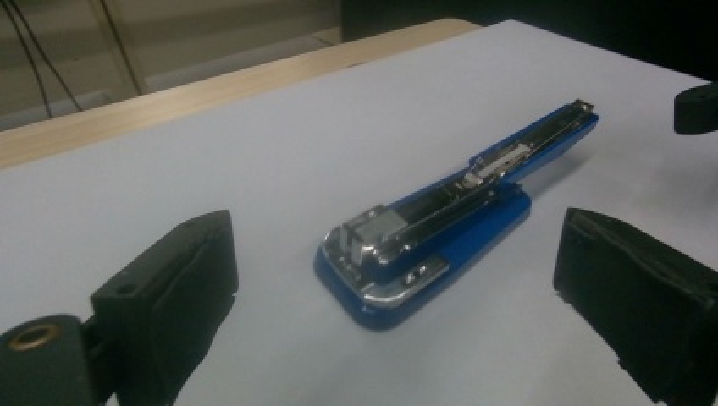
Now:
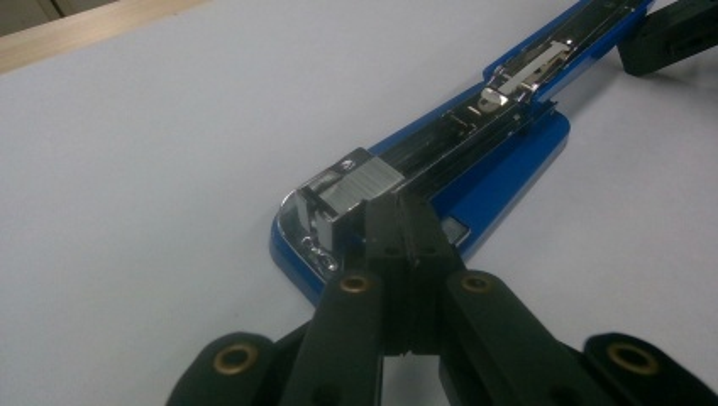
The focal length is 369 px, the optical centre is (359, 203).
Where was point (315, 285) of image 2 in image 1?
[344, 289]
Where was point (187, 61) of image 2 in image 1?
[258, 132]
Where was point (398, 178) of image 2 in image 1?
[403, 224]
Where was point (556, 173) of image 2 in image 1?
[519, 235]
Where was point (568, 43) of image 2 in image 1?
[530, 145]
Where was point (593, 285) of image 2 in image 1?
[534, 312]
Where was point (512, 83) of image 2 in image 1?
[487, 170]
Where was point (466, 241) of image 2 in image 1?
[446, 272]
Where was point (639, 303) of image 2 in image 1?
[565, 327]
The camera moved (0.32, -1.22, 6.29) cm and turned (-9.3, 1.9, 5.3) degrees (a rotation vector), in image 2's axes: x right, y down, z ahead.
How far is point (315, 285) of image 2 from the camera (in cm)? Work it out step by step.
Match in image 1: (344, 289)
Lens distortion: small
Without the rotation = (344, 289) rotated by (9.3, -1.9, -5.3) degrees = (337, 229)
Parallax in y = 229 - 285 = -56 px
Pixels from centre = 229 - 203 = 26 px
Depth = (focal length * move down - pixels from centre * move ahead) / parallax = (369 * (-1.22) - 26 * 6.29) / (-56) = (-450.18 - 163.54) / (-56) = -613.72 / (-56) = 11.0 cm
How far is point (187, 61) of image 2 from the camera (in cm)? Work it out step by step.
Match in image 1: (258, 132)
Lens distortion: small
Without the rotation = (258, 132) rotated by (9.3, -1.9, -5.3) degrees = (231, 77)
Parallax in x = 231 - 187 = 44 px
Pixels from centre = 231 - 359 = -128 px
Depth = (focal length * move right - pixels from centre * move ahead) / parallax = (369 * 0.32 - (-128) * 6.29) / 44 = (118.08 - (-805.12)) / 44 = 923.2 / 44 = 21.0 cm
